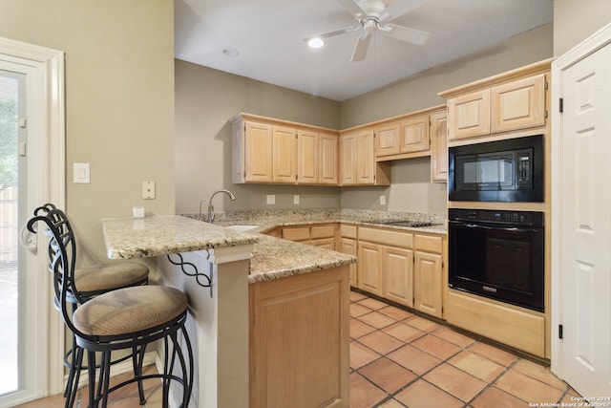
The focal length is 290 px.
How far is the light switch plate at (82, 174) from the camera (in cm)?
179.6
